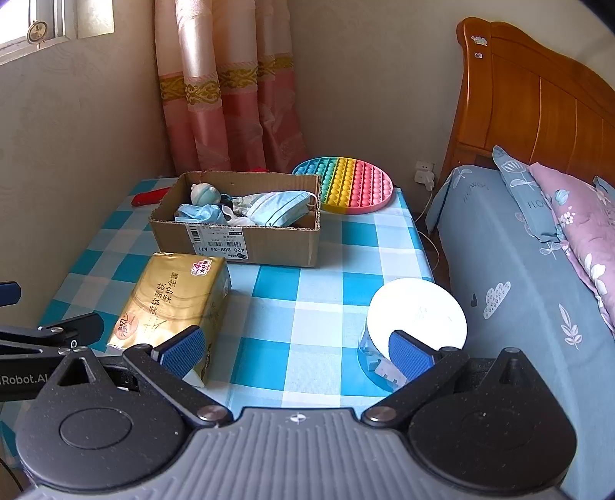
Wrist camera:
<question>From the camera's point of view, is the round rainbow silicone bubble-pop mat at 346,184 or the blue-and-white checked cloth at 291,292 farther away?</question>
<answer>The round rainbow silicone bubble-pop mat</answer>
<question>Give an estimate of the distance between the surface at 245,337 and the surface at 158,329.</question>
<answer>10.1cm</answer>
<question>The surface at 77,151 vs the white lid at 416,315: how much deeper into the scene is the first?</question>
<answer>10.6cm</answer>
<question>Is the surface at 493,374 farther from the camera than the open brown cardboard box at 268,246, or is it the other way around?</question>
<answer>The open brown cardboard box at 268,246</answer>
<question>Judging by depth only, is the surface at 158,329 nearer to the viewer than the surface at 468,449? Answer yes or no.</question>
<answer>No</answer>
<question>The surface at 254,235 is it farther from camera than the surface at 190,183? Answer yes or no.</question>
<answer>No</answer>
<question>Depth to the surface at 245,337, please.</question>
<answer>30.8cm</answer>
